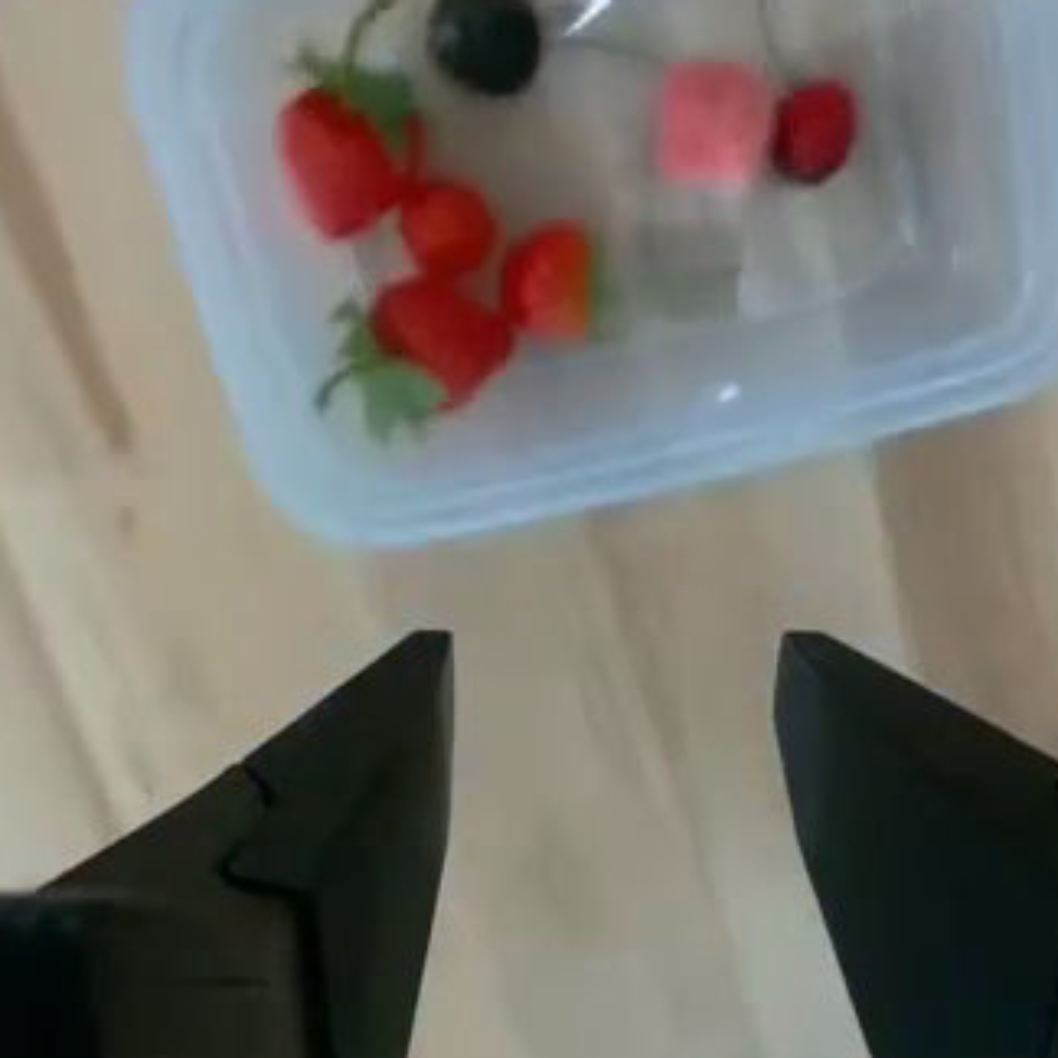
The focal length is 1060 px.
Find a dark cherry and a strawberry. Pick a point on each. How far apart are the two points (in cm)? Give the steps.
Dark cherry: pixel (484, 34), depth ≈ 23.1 cm
Strawberry: pixel (426, 347), depth ≈ 25.1 cm
Difference across the image ≈ 6.8 cm
Depth difference = 25.1 − 23.1 = 2.0 cm
Total distance = √(difference across the image² + depth difference²) = √(6.8² + 2.0²) = 7.1 cm
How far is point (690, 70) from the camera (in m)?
0.24
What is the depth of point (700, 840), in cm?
29.9
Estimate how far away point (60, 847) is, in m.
0.30
